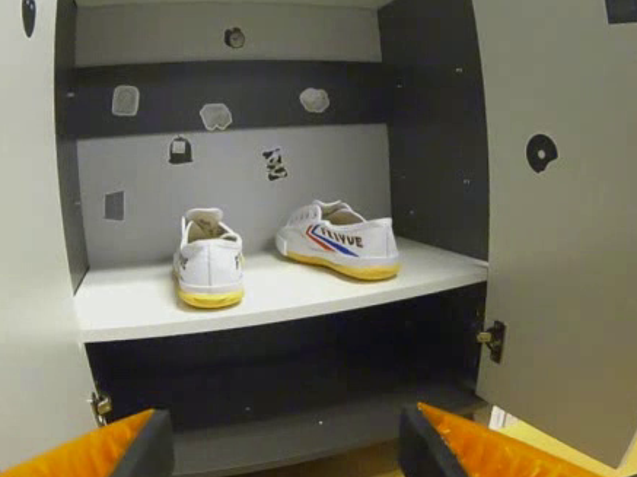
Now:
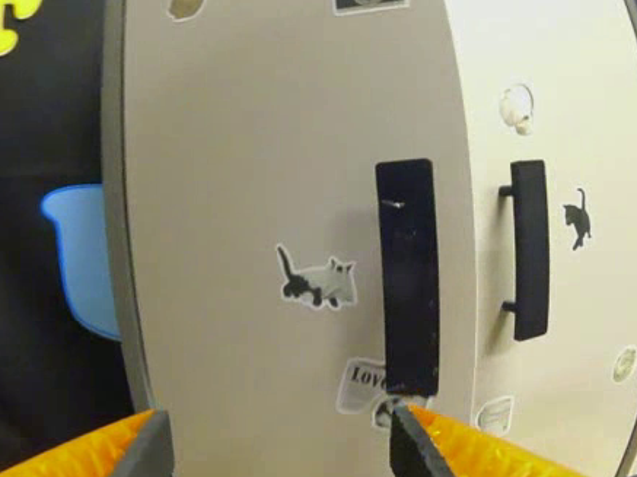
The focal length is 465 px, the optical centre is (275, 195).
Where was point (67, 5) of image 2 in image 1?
out of view
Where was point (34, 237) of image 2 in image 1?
out of view
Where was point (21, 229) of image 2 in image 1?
out of view
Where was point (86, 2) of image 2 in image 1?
out of view
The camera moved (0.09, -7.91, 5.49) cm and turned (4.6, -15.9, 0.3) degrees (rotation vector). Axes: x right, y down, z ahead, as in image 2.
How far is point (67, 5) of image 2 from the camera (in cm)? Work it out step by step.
In image 1: out of view, so can't triangulate
Depth ≈ 74.5 cm
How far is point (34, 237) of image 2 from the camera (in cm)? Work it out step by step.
In image 1: out of view, so can't triangulate
Depth ≈ 70.6 cm
